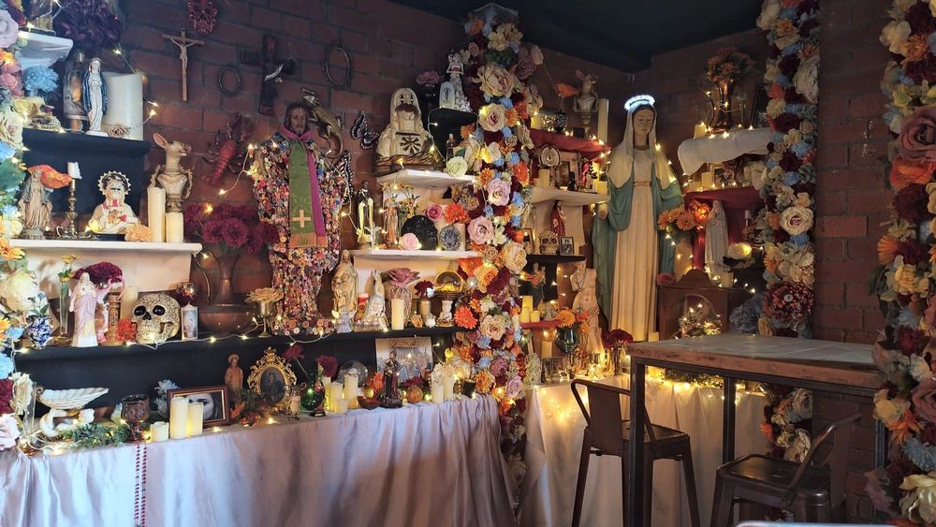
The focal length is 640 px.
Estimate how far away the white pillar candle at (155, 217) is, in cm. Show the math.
Edges: (156, 186), (156, 242)
True size ≈ 23.2 cm
Size in the image = 242 − 186 = 56 px
Depth = focal length × true size / size in the image = 640 × 23.2 / 56 = 265.1 cm
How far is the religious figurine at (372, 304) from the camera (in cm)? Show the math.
Edges: (374, 270), (374, 330)
True size ≈ 30.8 cm
Size in the image = 330 − 270 = 60 px
Depth = focal length × true size / size in the image = 640 × 30.8 / 60 = 328.5 cm
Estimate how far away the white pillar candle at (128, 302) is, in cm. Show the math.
Edges: (131, 286), (127, 318)
True size ≈ 13.8 cm
Size in the image = √((131 − 127)² + (318 − 286)²) = 32 px
Depth = focal length × true size / size in the image = 640 × 13.8 / 32 = 276.0 cm
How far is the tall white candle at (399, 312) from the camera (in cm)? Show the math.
Edges: (397, 298), (398, 330)
True size ≈ 16.8 cm
Size in the image = √((398 − 397)² + (330 − 298)²) = 32 px
Depth = focal length × true size / size in the image = 640 × 16.8 / 32 = 336.0 cm
